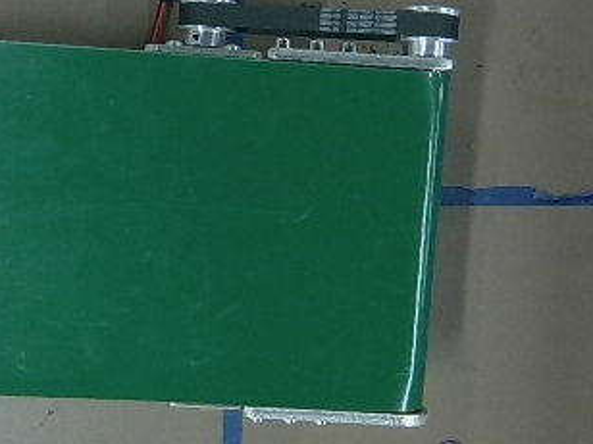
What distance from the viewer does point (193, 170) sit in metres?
0.38

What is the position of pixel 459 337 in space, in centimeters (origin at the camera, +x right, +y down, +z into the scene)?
(8.4, 6.0, 47.0)

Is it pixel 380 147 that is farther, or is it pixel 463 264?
pixel 463 264

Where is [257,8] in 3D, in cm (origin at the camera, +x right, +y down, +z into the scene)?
(-1.7, -9.4, 38.8)

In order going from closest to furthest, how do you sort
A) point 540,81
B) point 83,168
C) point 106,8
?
point 83,168, point 106,8, point 540,81

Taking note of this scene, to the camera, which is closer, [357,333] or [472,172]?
[357,333]

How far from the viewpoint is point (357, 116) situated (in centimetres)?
38.2

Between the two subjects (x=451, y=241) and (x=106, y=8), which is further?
(x=451, y=241)

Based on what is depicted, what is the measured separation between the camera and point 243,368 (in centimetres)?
38.6

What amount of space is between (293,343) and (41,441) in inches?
6.10

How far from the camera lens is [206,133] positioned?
0.38 metres

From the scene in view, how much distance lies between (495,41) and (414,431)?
206mm

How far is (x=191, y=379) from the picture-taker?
0.38 metres

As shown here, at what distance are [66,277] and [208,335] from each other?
0.07 metres

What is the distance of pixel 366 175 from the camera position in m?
0.39

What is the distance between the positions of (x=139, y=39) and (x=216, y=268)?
0.13 m

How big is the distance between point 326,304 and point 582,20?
0.668ft

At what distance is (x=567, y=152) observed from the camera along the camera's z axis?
0.47m

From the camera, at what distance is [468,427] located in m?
0.48

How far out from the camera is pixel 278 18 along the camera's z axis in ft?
1.26

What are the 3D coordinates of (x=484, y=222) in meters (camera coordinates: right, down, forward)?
(0.096, 0.000, 0.465)

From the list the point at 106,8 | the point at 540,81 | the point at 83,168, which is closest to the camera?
the point at 83,168

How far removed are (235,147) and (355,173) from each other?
53mm
